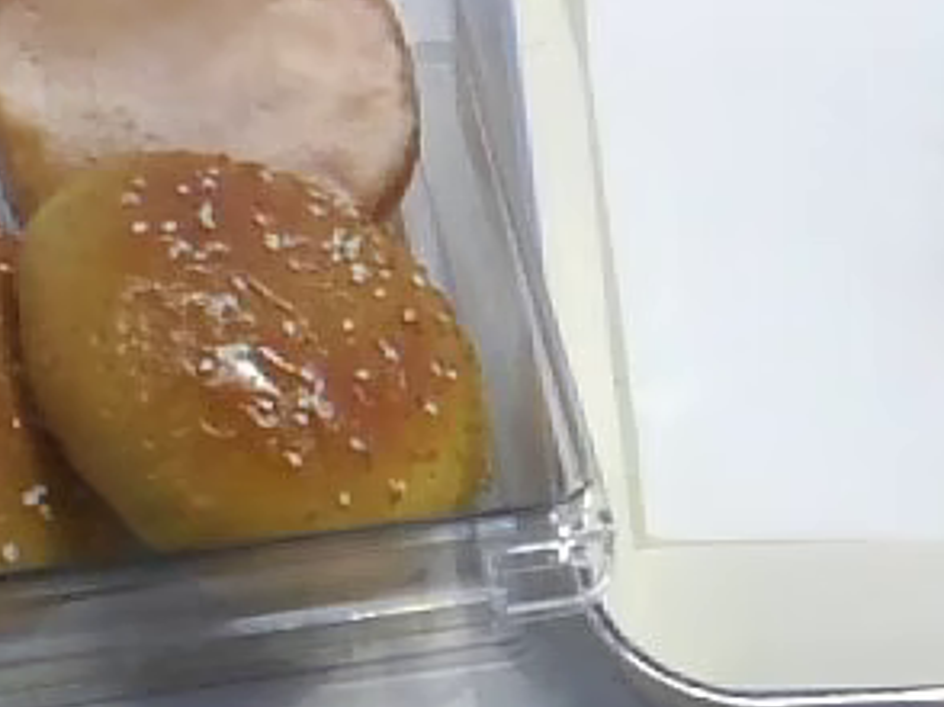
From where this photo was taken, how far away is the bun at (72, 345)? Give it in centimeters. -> Maybe 25.2 centimeters.
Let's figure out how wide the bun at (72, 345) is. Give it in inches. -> Close to 2.8 inches.
